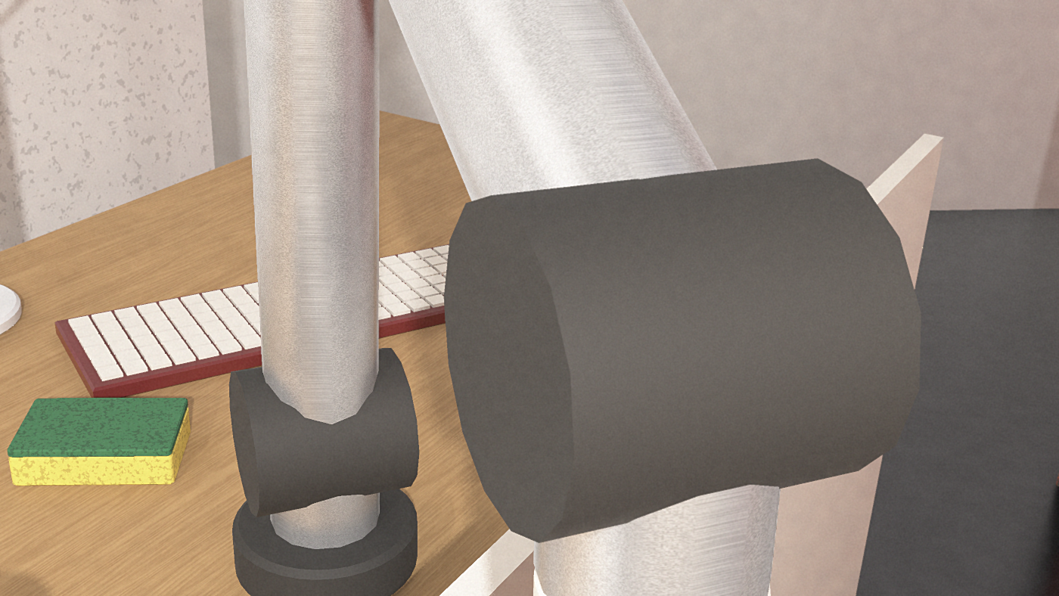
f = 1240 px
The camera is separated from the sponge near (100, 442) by eighty-five centimetres.
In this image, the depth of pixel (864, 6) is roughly three hundred sixty-nine centimetres.
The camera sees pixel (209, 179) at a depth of one hundred thirty-nine centimetres.
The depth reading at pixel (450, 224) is one hundred thirty centimetres.
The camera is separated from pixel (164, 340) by one hundred one centimetres.
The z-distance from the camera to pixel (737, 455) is thirty centimetres.
